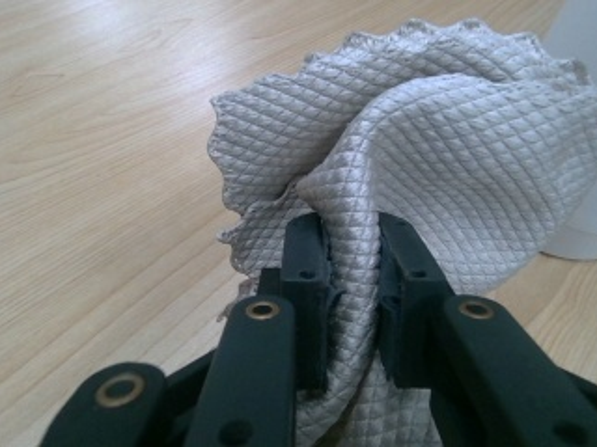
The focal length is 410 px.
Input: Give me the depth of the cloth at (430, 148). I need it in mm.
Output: Close to 93 mm.
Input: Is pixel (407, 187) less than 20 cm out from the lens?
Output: yes
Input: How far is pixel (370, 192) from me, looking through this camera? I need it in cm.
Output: Depth: 9.3 cm.
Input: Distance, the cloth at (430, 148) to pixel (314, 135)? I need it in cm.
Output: Best guess: 2.8 cm.
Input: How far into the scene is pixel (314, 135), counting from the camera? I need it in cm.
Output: The depth is 10.2 cm.
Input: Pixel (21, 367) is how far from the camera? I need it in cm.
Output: 15.4 cm or so.
